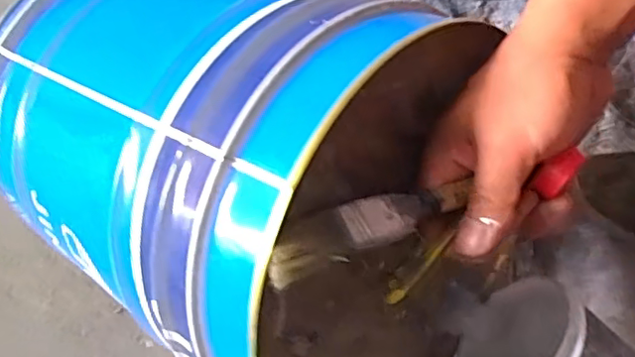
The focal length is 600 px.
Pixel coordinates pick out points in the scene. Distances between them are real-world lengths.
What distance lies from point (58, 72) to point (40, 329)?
0.326 metres

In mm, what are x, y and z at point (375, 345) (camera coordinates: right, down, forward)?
(36, 102, 366)

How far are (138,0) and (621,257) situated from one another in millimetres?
541

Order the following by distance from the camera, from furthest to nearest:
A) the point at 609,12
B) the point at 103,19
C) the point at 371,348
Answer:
the point at 103,19 → the point at 371,348 → the point at 609,12

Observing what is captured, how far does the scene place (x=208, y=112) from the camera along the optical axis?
287 mm

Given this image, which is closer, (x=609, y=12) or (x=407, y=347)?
(x=609, y=12)

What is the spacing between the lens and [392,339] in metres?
0.378

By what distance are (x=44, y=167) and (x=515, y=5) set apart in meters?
0.631

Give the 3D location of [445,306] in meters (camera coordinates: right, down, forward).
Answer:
(0.087, 0.087, 0.403)

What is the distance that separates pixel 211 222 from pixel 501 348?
0.772ft

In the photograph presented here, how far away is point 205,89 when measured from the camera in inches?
11.75

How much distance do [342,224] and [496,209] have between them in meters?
0.075

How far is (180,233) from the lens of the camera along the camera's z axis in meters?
0.291

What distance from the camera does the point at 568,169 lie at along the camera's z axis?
29.1cm

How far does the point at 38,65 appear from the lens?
40.6cm

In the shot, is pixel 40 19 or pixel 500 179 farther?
pixel 40 19

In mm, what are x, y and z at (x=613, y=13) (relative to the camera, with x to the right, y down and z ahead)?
(135, -75, 272)

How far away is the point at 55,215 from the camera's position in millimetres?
399

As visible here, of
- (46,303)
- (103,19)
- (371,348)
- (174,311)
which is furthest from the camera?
(46,303)

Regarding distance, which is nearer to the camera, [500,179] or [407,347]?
[500,179]

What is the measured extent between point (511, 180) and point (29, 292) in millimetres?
525

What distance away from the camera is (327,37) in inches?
11.53

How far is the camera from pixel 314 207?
27.7 cm
